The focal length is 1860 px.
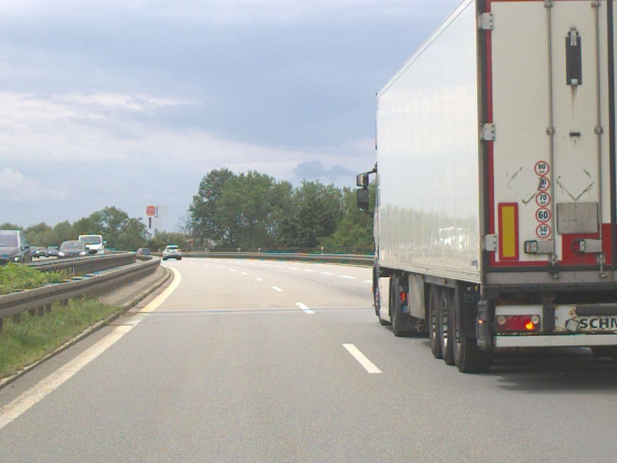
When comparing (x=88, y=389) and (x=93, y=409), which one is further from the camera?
(x=88, y=389)

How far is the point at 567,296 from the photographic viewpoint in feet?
55.9

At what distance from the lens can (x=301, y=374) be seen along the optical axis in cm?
2233

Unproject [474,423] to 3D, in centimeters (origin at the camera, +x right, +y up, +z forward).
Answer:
(149, -171, 1671)

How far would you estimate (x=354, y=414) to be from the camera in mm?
17374

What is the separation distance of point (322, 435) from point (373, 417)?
1478 mm

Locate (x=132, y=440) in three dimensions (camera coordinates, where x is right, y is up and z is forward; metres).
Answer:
(-1.43, -1.69, 15.13)

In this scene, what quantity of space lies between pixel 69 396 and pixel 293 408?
9.96ft

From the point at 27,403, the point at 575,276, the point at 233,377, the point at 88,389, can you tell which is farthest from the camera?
the point at 233,377

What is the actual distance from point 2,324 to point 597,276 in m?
8.35

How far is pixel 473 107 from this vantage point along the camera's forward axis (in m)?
20.3

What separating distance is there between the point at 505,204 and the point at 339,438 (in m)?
3.51

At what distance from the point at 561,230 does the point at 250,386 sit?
4755 millimetres

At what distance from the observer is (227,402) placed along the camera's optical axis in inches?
732

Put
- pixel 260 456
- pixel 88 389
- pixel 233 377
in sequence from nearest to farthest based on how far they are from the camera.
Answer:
pixel 260 456 < pixel 88 389 < pixel 233 377

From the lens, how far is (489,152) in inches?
744

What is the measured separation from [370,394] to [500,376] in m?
1.49

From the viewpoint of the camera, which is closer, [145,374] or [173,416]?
[173,416]

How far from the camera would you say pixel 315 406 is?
18.1 m

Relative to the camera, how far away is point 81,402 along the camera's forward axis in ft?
61.4

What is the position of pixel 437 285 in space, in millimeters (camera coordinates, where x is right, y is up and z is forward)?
(1756, -733, 25401)

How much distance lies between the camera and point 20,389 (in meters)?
19.9

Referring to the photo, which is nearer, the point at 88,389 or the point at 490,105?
the point at 490,105
